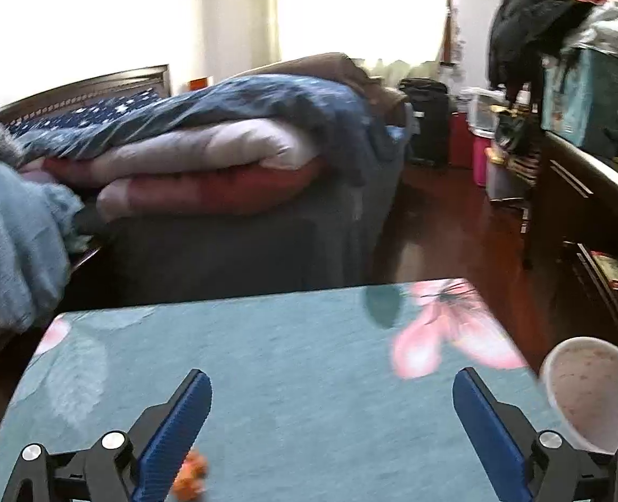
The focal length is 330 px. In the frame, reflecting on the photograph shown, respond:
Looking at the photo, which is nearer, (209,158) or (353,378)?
(353,378)

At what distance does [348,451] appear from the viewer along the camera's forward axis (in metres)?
0.21

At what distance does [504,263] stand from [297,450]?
143.3 centimetres

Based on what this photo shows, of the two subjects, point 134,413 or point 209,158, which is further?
point 209,158

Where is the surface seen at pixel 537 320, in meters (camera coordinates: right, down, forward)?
(0.853, 0.241, 0.981)

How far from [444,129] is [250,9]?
221.9cm

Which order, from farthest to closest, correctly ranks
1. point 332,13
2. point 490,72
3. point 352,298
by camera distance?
1. point 332,13
2. point 490,72
3. point 352,298

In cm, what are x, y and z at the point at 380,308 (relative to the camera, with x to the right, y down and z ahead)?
(7.7, 6.2, 34.5)

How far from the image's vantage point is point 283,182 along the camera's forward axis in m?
0.52

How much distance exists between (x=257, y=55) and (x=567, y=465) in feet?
11.40

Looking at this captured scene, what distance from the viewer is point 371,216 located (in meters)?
0.99

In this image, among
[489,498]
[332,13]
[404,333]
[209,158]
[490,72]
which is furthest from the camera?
[332,13]

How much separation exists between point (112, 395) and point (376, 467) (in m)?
0.25

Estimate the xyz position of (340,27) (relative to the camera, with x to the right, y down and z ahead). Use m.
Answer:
(0.246, -2.054, 2.470)

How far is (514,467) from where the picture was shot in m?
0.05

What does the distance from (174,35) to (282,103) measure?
116.15 inches

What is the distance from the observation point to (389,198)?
1.39 meters

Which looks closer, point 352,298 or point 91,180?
point 352,298

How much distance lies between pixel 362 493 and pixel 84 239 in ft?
2.75

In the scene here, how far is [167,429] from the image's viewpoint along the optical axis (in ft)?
0.24

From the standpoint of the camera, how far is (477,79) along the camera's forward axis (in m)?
2.31

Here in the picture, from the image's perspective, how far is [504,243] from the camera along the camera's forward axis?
1471 millimetres

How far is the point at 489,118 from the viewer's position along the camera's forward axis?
74.25 inches
